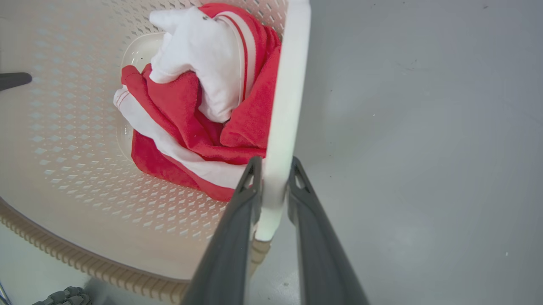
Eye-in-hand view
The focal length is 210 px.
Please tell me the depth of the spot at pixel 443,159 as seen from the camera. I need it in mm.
240

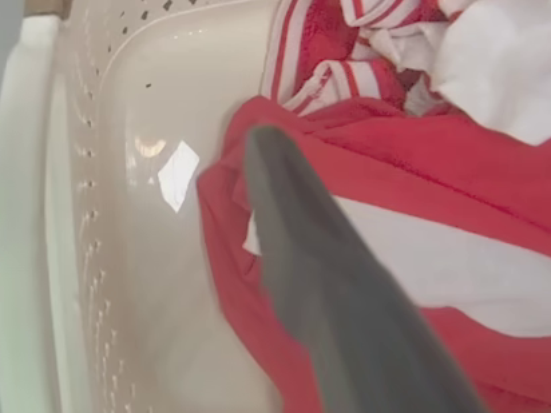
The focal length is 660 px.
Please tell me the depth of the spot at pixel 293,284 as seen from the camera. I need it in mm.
85

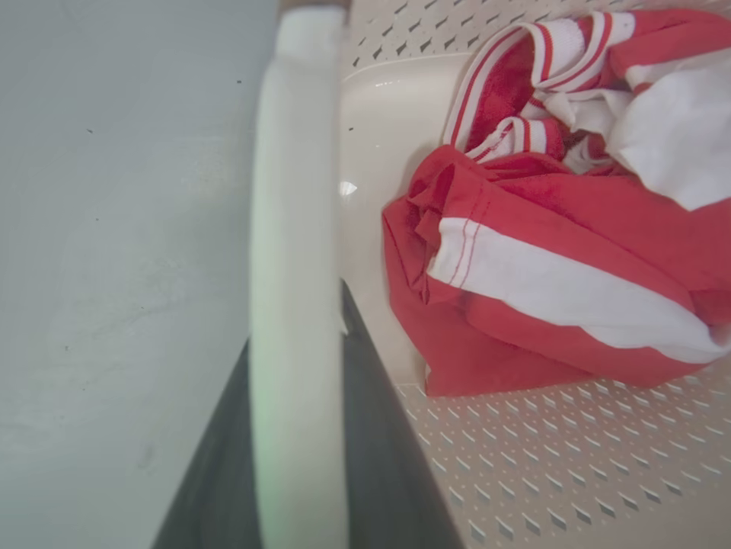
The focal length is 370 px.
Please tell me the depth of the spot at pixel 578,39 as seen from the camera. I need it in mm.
183

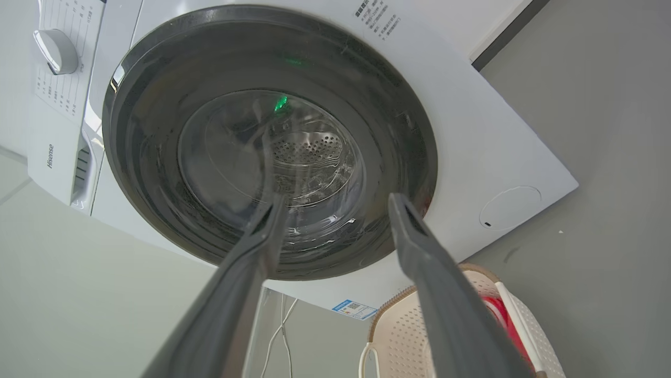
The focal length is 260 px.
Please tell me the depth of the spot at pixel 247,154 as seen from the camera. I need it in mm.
452

